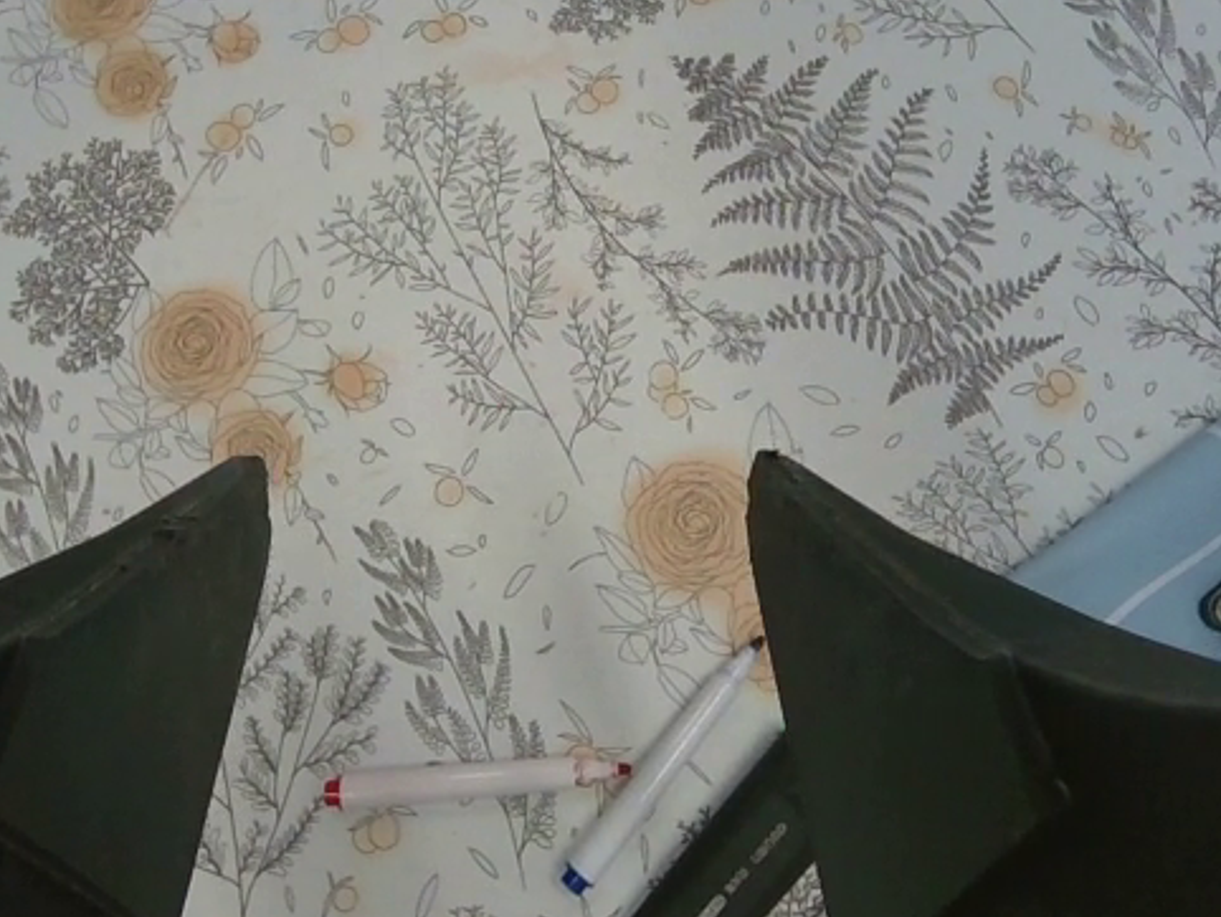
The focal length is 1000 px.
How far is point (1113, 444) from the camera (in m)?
0.305
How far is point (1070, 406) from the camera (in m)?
0.309
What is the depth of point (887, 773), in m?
0.094
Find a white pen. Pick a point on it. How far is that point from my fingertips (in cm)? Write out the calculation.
Where the fingertips would meet: pixel (508, 481), depth ≈ 14.9 cm
White pen: pixel (672, 753), depth ≈ 28.2 cm
Ahead = object depth − fingertip depth = 28.2 − 14.9 = 13.3 cm
Right of the fingertips ≈ 4.5 cm
Down from the fingertips ≈ 9.5 cm
Straight-line distance = √(ahead² + right² + down²) = √(13.3² + 4.5² + 9.5²) = 17.0 cm
